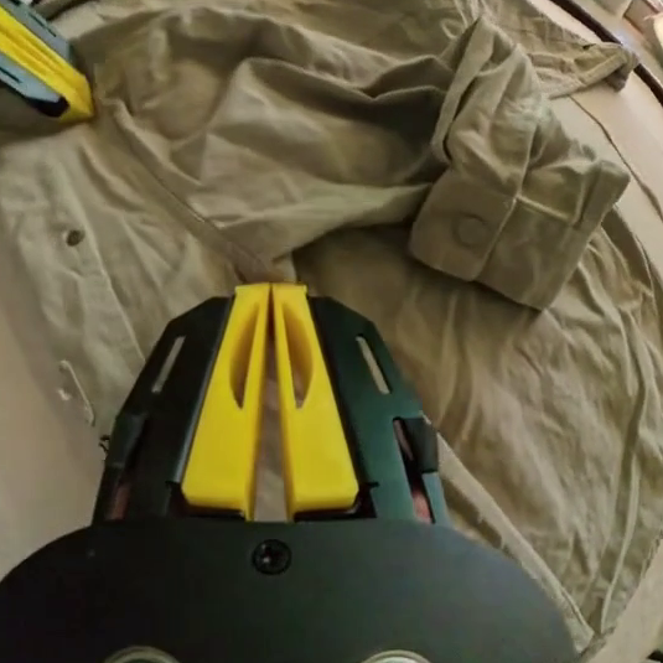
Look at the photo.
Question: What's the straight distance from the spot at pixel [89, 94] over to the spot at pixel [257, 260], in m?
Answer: 0.177m

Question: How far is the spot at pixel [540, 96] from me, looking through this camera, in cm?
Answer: 16.4cm

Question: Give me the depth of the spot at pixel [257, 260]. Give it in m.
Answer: 0.151m

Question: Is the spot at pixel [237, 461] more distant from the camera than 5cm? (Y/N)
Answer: Y

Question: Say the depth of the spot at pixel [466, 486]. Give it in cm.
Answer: 16.3cm

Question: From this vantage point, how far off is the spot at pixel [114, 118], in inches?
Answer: 6.4in

